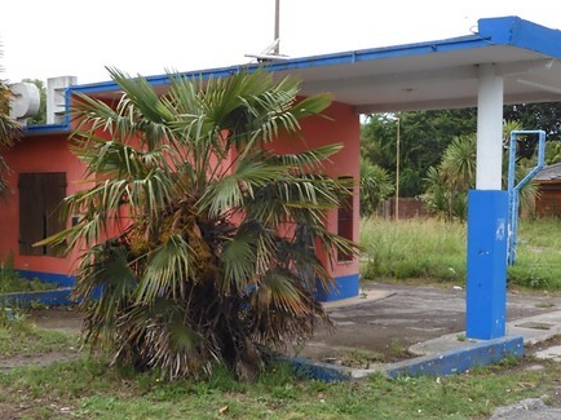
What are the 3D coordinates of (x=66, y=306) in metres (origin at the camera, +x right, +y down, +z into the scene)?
(-3.40, 1.55, 13.93)

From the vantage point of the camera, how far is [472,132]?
5021cm

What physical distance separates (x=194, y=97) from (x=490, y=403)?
4.02m

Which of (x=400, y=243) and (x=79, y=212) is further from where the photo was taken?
(x=400, y=243)

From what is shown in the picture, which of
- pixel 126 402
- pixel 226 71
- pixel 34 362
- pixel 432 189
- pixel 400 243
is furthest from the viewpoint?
pixel 432 189

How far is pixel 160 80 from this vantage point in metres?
12.3

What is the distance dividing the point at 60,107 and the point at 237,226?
31.0 ft

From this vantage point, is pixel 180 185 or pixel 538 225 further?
pixel 538 225

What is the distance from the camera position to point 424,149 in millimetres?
52034

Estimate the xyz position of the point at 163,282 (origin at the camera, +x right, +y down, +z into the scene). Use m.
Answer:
(-1.03, 0.64, 7.66)

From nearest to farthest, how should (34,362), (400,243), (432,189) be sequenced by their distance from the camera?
(34,362) → (400,243) → (432,189)

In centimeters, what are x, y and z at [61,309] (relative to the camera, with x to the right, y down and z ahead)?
(-342, 156, 1368)

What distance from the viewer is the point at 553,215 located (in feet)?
139

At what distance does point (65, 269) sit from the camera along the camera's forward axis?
15.2m

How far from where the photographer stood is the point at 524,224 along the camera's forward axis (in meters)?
37.2

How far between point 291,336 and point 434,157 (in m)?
44.8

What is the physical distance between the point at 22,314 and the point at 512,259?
11618 mm

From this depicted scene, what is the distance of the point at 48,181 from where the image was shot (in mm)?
15407

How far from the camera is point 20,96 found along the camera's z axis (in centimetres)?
1585

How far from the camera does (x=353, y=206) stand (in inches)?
625

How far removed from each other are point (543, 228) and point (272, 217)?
3069cm

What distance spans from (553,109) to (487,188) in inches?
1794
